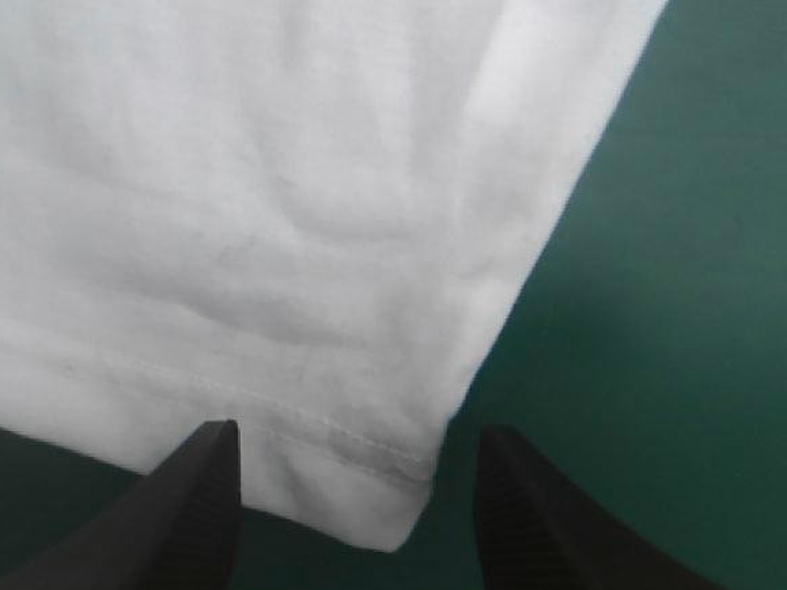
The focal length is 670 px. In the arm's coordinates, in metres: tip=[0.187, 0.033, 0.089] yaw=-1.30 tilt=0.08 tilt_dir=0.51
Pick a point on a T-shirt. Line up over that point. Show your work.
T-shirt: pixel (272, 216)
Where the gripper would land: (358, 435)
Gap right in the picture ≈ -0.017 m
Gap up in the picture ≈ 0.044 m
Picture right, in the arm's axes = (cos(yaw), sin(yaw)) = (cos(-1.30), sin(-1.30)) = (0.267, -0.964)
Picture up, in the arm's axes = (-sin(yaw), cos(yaw)) = (0.964, 0.267)
Move = gap right × picture right + gap up × picture up = -0.017 × (0.267, -0.964) + 0.044 × (0.964, 0.267) = (0.038, 0.028) m
Goal = tip + move = (0.187, 0.033) + (0.038, 0.028) = (0.225, 0.061) m
Length of the move = √(0.038² + 0.028²) = 0.047 m
Already lined up (within 0.02 m)? 0.047 ≥ 0.02, so no
